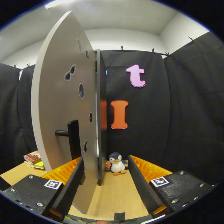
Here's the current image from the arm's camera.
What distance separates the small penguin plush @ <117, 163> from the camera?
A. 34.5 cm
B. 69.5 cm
B. 69.5 cm
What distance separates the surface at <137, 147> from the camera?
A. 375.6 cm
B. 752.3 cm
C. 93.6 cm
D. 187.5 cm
C. 93.6 cm
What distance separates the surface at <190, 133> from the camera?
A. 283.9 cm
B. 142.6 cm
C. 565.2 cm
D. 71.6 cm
D. 71.6 cm
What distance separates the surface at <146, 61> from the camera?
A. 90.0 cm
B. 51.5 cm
A. 90.0 cm
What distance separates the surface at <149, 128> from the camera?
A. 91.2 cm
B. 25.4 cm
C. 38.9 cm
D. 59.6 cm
A. 91.2 cm
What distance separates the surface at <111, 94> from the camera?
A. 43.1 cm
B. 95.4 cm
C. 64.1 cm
B. 95.4 cm
